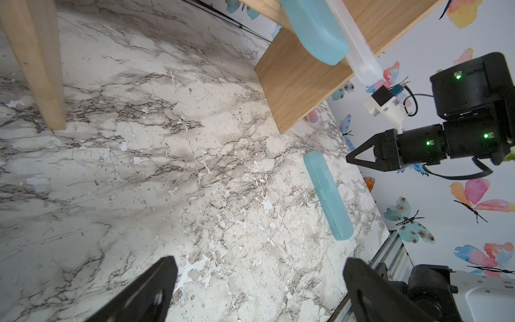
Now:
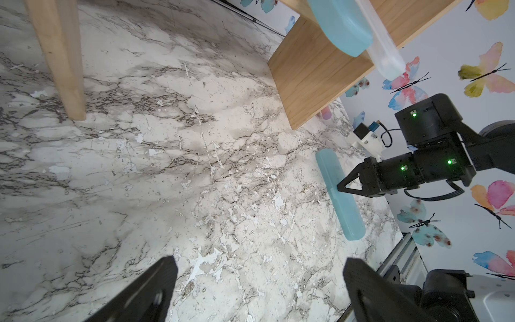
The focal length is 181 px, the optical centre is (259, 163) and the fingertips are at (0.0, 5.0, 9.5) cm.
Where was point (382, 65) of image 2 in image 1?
[360, 72]
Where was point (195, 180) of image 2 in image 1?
[182, 187]
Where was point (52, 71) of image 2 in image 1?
[28, 81]
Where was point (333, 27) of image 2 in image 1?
[310, 39]
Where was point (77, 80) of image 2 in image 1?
[56, 89]
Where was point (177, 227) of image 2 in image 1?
[164, 236]
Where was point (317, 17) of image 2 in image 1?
[295, 29]
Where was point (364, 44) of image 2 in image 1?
[342, 54]
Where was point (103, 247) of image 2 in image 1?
[85, 259]
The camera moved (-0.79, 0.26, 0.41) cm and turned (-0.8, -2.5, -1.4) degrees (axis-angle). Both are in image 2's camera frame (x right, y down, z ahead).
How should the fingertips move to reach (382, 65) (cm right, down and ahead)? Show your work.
Match in image 1: (360, 72)
Lens distortion: small
With the camera's turn undone = (360, 72) rotated by (0.8, 2.5, 1.4) degrees = (374, 69)
Disparity in x = 374 - 382 = -8 px, too small to triangulate
Depth by eye ≈ 22.6 cm
Right of the camera ≈ 15.3 cm
Down from the camera ≈ -11.6 cm
From the fingertips = (right, down, depth) - fingertips = (15.3, -11.6, 22.6) - (0.0, 5.0, 9.5) = (15.3, -16.6, 13.1) cm
Would closing now pinch that exact spot? no
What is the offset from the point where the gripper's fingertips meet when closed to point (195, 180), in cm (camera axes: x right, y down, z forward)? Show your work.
Match in image 1: (182, 187)
Lens distortion: small
With the camera's turn undone = (182, 187) rotated by (0.8, 2.5, 1.4) degrees = (191, 182)
Disparity in x = 191 - 195 = -4 px, too small to triangulate
Depth by eye ≈ 26.6 cm
Right of the camera ≈ -9.5 cm
Down from the camera ≈ 2.3 cm
From the fingertips = (right, down, depth) - fingertips = (-9.5, 2.3, 26.6) - (0.0, 5.0, 9.5) = (-9.5, -2.7, 17.1) cm
Would closing now pinch that exact spot? no
